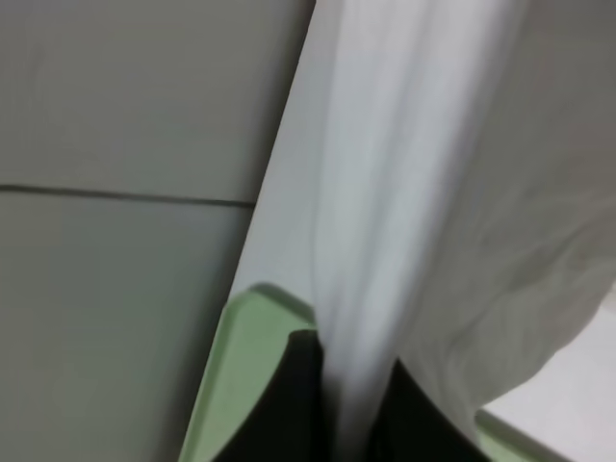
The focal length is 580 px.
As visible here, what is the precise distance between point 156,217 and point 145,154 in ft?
0.189

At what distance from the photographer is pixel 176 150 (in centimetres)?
45.4

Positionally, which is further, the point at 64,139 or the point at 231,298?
the point at 231,298

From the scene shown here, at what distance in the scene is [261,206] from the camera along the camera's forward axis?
1.601ft

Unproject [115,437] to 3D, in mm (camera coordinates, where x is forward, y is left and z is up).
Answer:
(552, 179, -196)

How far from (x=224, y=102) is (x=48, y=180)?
0.146 m

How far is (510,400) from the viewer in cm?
36.0

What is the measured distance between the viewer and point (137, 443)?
57.3 centimetres

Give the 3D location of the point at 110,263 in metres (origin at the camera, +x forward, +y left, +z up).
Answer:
(0.460, 0.154, -0.027)

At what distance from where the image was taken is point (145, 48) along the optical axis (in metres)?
0.400

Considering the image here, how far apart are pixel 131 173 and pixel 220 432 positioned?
235 millimetres

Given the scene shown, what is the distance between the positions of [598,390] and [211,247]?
32.4cm

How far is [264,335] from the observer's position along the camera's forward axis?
480 millimetres

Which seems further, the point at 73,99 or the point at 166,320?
the point at 166,320

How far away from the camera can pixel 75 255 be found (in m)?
0.435

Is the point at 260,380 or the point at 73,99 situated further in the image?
the point at 260,380

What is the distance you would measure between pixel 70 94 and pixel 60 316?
0.172m

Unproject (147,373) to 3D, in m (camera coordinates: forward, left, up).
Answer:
(0.544, 0.147, -0.135)

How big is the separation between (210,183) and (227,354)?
14.9cm

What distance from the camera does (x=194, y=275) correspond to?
1.731ft

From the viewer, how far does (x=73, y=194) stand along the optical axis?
0.410m
